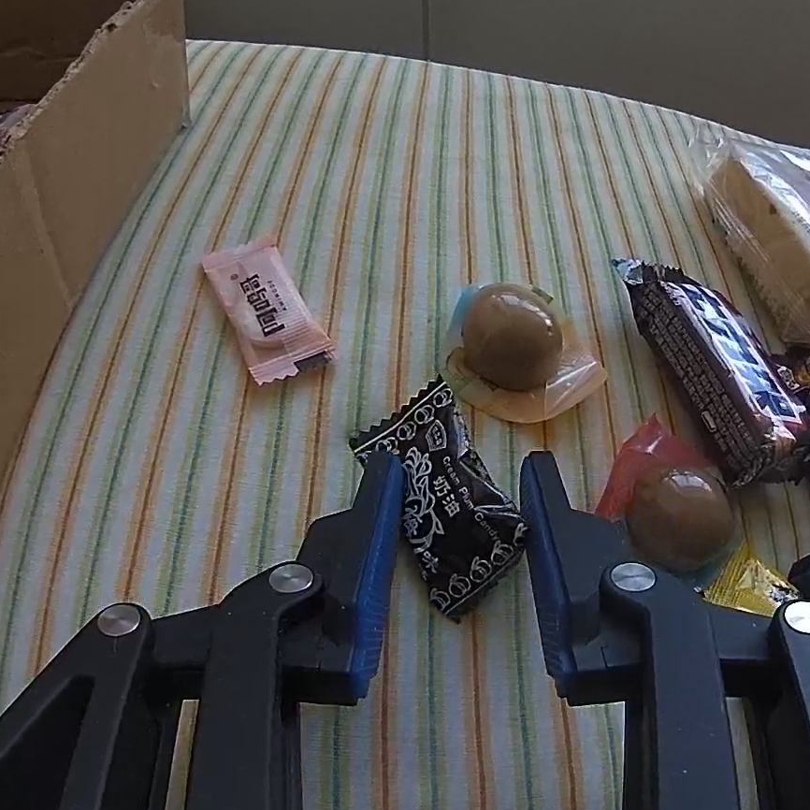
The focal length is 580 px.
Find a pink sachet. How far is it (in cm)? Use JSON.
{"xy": [282, 339], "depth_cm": 13.9}
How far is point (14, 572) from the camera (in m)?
0.09
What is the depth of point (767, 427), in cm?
12.5
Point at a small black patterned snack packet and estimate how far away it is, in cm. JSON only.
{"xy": [464, 528], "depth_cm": 11.1}
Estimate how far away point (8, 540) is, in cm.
9.3
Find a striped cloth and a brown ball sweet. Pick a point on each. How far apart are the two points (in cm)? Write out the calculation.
Striped cloth: at (163, 478), depth ≈ 11.4 cm
Brown ball sweet: at (511, 330), depth ≈ 14.1 cm
Gap across the image ≈ 8.6 cm
Depth gap = 14.1 - 11.4 = 2.7 cm
Total distance = √(gap across the image² + depth gap²) = √(8.6² + 2.7²) = 9.0 cm
